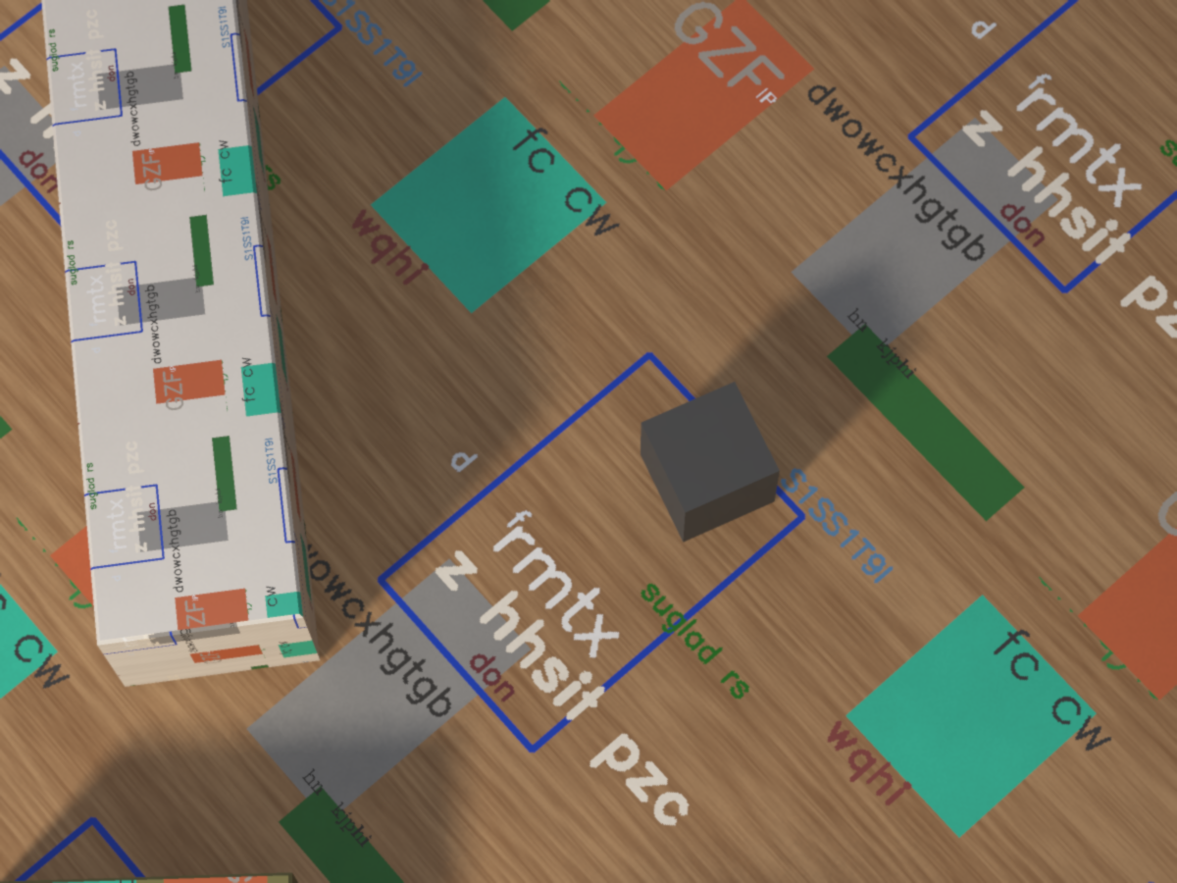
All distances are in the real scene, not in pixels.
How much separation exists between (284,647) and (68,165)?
0.129m

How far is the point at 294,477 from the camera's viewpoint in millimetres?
722

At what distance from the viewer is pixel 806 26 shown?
77.9 cm

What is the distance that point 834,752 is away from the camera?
718 millimetres

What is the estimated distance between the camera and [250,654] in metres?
0.712

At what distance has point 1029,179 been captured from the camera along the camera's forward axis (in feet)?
2.510

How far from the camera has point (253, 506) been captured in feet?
2.282

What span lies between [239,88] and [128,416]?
0.288 feet

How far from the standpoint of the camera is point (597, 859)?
71.1cm

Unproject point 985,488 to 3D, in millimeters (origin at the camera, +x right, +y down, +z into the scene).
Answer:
(99, 12, 739)

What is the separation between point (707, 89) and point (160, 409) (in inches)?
6.76

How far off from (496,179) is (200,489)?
0.125 meters

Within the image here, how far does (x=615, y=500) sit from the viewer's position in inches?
29.09

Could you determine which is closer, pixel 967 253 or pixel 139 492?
pixel 139 492

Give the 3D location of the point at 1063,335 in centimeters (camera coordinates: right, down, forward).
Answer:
(12.0, -2.7, 75.1)

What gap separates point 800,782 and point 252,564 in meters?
0.142

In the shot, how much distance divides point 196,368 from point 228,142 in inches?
2.31

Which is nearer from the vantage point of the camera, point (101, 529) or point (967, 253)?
point (101, 529)

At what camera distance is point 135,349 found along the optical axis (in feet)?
2.324

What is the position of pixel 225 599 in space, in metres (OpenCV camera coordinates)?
(-0.084, 0.037, 0.689)
